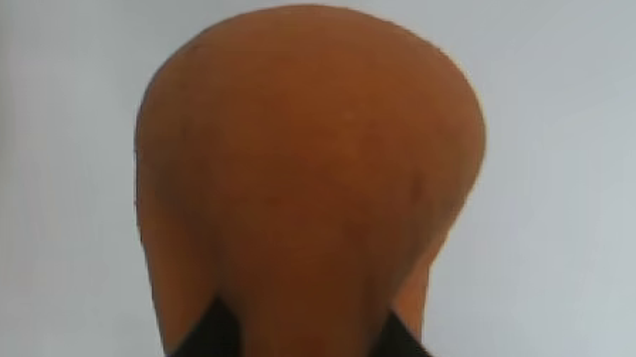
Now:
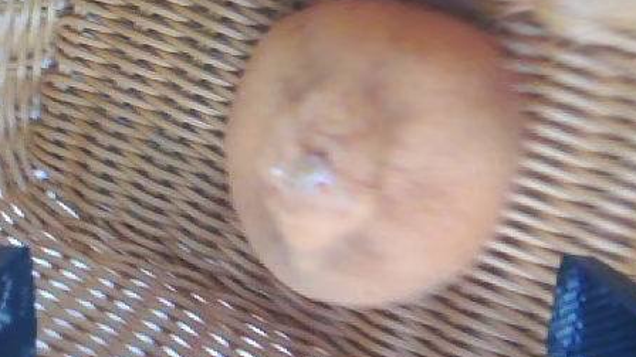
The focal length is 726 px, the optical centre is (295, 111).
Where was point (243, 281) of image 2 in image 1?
out of view
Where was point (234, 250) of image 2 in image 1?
out of view
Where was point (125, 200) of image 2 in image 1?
out of view
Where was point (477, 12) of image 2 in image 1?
out of view
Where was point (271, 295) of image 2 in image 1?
out of view
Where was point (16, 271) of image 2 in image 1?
on the gripper
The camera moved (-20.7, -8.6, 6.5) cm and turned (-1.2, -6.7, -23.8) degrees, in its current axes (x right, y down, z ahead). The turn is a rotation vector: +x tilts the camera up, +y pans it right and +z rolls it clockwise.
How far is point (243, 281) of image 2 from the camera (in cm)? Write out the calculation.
Match in image 1: out of view, so can't triangulate
Depth by eye: about 25.5 cm
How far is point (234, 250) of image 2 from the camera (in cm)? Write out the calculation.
Match in image 1: out of view, so can't triangulate
Depth by eye: about 25.4 cm
